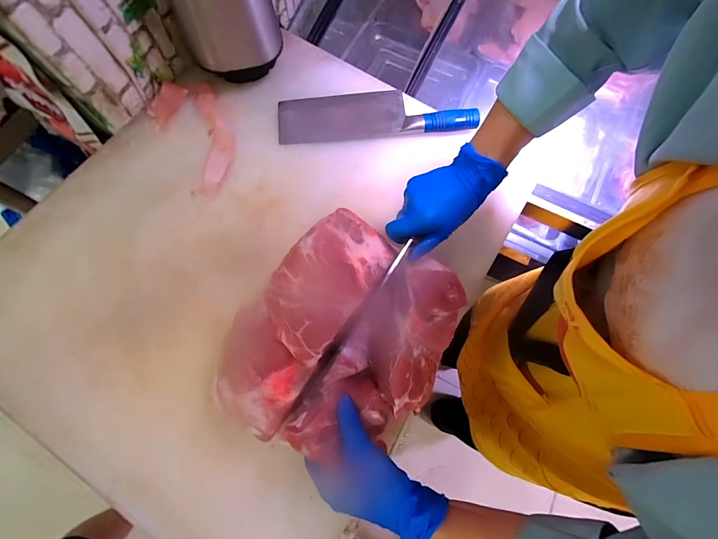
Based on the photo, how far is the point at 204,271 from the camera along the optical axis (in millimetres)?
454

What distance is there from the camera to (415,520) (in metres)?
0.271

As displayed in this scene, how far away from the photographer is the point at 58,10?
15.00 inches

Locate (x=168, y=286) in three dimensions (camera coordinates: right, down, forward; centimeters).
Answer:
(-26.0, 2.3, 44.1)

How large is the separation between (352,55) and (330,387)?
90.4cm

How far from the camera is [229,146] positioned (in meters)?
0.502

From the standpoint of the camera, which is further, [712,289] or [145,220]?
[145,220]

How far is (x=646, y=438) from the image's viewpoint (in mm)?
217

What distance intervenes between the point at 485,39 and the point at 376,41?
412 millimetres

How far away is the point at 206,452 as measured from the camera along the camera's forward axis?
413 millimetres

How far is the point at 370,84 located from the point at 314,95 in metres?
0.097

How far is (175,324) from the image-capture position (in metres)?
0.439

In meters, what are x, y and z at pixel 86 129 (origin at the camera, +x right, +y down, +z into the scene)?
(-0.436, -0.223, 0.516)

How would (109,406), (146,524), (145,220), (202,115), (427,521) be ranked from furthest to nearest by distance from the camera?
1. (202,115)
2. (145,220)
3. (109,406)
4. (146,524)
5. (427,521)

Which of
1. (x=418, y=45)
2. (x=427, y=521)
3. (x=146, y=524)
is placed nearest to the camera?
(x=427, y=521)

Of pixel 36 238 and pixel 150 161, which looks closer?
pixel 36 238

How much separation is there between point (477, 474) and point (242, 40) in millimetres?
1336

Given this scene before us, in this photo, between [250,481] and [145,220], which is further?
[145,220]

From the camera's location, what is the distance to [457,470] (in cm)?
110.9

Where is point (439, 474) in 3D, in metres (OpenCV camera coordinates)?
(0.274, 0.696, 1.097)

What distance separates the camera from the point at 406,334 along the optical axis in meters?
0.345

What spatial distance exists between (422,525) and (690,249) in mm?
279

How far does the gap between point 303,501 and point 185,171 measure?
491 millimetres
